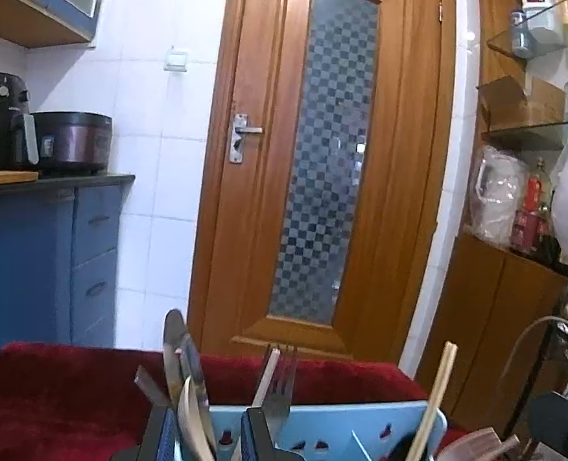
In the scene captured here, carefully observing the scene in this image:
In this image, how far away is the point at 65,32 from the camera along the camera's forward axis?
1.158 metres

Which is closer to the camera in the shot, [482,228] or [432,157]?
[482,228]

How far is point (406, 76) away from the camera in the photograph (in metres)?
1.382

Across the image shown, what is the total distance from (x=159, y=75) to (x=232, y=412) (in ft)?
4.554

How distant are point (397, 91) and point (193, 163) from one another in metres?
0.796

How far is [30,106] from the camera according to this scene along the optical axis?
1326 millimetres

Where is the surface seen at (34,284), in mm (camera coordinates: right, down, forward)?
(-594, 111, 822)

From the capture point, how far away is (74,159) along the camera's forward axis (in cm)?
113.8

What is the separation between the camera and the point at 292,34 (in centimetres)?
135.8

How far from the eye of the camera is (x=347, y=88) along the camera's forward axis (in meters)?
1.397

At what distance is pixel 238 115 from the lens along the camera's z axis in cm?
138.8

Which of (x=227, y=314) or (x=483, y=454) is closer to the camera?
(x=483, y=454)

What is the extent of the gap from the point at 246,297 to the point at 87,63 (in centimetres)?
110.4

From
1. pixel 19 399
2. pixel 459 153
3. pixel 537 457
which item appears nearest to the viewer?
pixel 19 399

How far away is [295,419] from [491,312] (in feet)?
3.181

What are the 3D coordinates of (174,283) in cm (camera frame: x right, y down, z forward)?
(-41.2, 19.5, 146.6)

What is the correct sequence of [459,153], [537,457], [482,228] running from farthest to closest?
[459,153] → [482,228] → [537,457]

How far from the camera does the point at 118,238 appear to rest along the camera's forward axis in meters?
1.402

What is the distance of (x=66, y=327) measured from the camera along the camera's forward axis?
1.024 metres

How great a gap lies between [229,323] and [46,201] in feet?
2.816

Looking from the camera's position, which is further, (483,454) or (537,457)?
(537,457)

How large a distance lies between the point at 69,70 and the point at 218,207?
0.815 metres

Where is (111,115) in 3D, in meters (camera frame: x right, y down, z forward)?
(-0.617, -0.458, 1.362)
